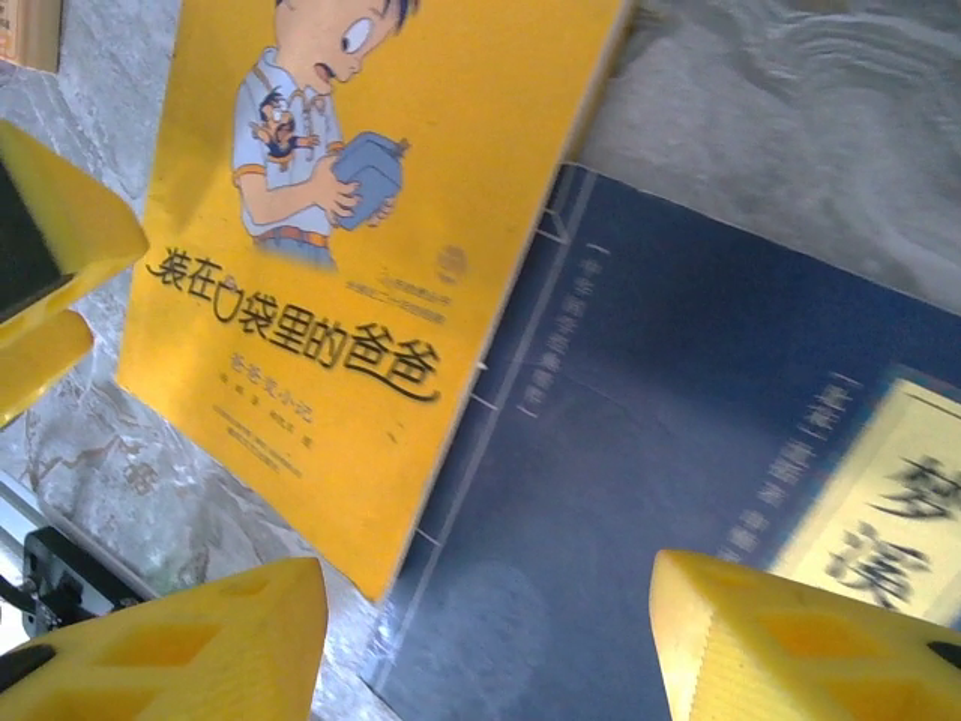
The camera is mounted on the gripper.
| up/down move to align with the yellow picture book seen at [362, 197] (tool frame) | up by 4.3 centimetres |
| range to the dark blue book seen at [661, 452] from gripper tips | 7.3 centimetres |
| the yellow picture book seen at [362, 197] left or right of hand | left |
| remaining gripper advance to the yellow picture book seen at [362, 197] | 10.1 centimetres |
